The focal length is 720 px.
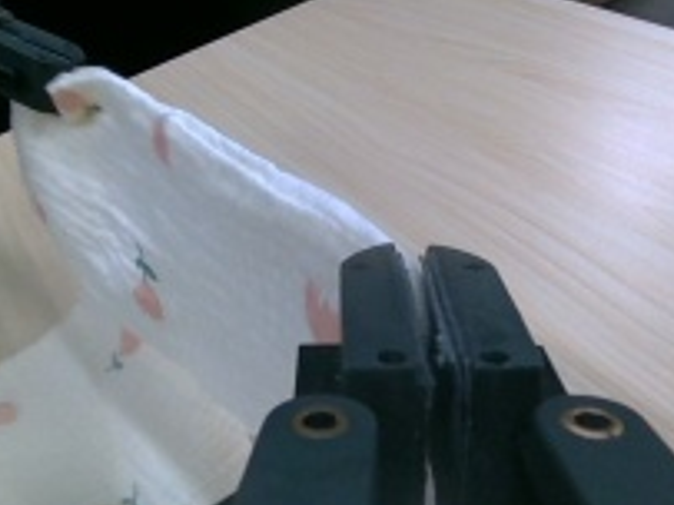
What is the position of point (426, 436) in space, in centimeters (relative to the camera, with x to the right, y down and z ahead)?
(1.0, 2.0, 7.8)

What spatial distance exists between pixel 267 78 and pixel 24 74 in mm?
294

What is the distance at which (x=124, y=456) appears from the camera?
1.024 ft

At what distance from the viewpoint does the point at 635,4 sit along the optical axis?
1941 mm

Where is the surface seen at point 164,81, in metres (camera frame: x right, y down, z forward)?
(-0.143, -0.141, 0.600)

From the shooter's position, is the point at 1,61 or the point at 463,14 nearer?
the point at 1,61

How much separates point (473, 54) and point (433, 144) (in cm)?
12.0

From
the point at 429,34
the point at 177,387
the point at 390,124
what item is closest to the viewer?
the point at 177,387

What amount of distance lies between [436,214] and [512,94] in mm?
135

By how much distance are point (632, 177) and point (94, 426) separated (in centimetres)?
30.5

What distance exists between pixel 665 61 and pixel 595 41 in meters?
0.06

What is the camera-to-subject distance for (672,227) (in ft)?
1.18

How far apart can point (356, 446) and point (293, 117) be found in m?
0.46

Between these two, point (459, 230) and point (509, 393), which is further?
point (459, 230)

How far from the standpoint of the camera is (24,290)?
417 millimetres

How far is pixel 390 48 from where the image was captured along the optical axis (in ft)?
1.87

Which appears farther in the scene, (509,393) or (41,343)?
(41,343)

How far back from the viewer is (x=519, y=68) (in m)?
0.51

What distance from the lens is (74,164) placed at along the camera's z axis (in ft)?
0.94

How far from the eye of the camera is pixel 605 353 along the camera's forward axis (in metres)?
0.31

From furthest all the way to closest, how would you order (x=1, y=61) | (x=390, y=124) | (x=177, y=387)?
(x=390, y=124), (x=177, y=387), (x=1, y=61)

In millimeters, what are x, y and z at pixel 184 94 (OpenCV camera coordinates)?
(-121, -125, 575)

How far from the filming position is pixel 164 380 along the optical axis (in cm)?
34.2
